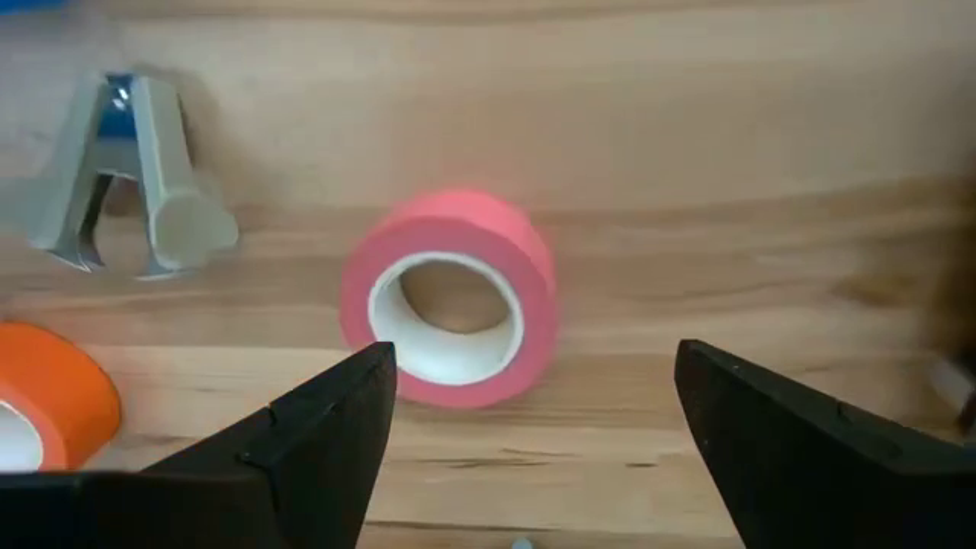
1. How wide do my fingers need to spread to hold the roll seen at [465, 371]?
6.7 cm.
2. depth from camera for the roll seen at [465, 371]
16.7 cm.
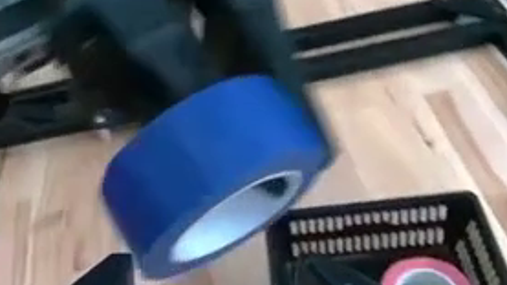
3. How wide do my fingers need to spread to hold the blue roll?
5.7 cm.
4. depth from camera for the blue roll
13.9 cm.
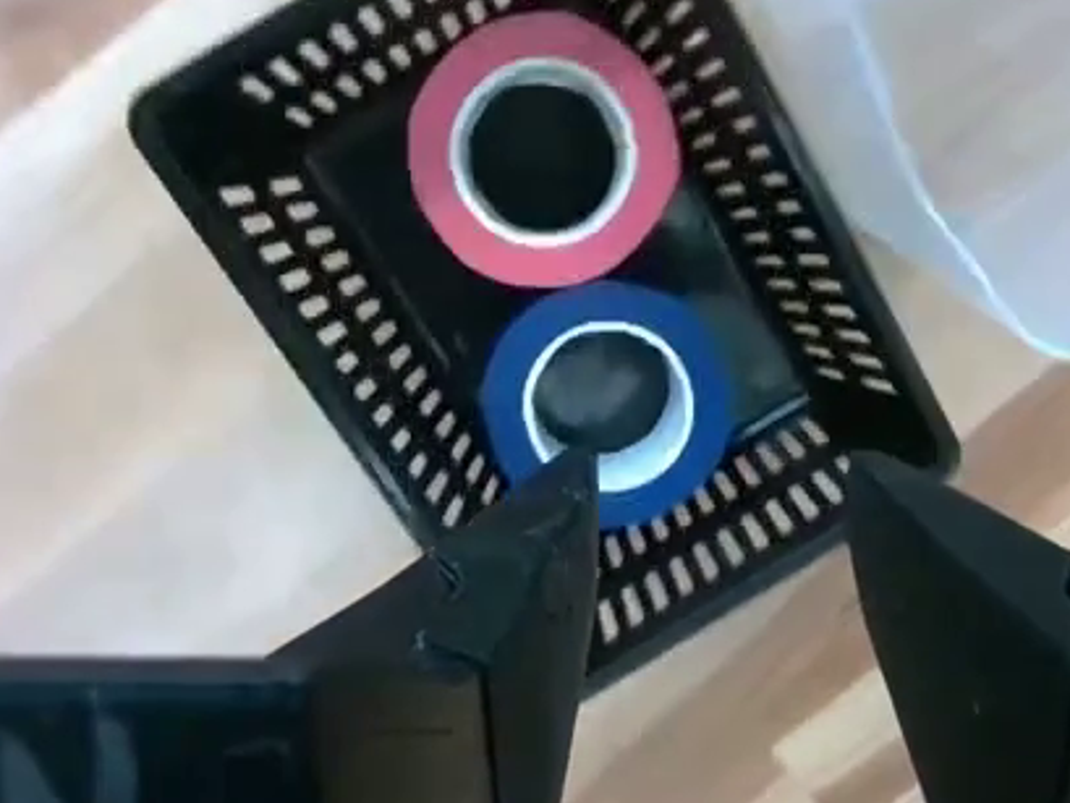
5. How wide do my fingers need to spread to hold the pink roll seen at [540, 48]?
6.0 cm.
6. depth from camera for the black basket
18.6 cm.
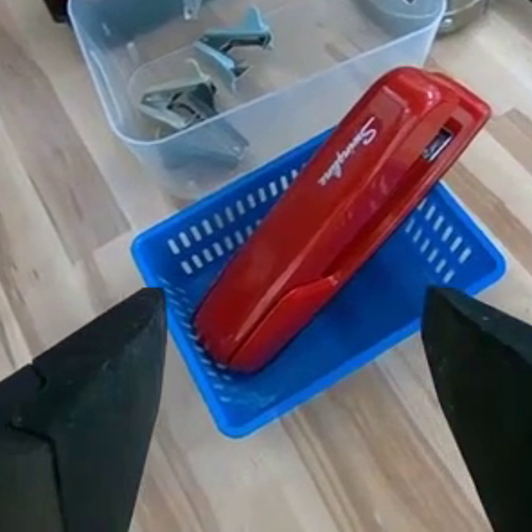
7. depth from camera for the red stapler
23.3 cm.
